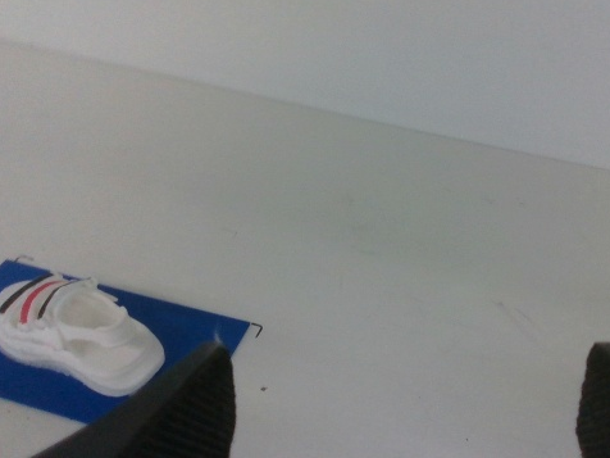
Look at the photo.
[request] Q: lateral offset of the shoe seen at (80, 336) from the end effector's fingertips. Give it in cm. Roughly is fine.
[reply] left 19
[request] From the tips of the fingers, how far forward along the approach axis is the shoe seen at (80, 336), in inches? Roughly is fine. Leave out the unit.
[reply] 8
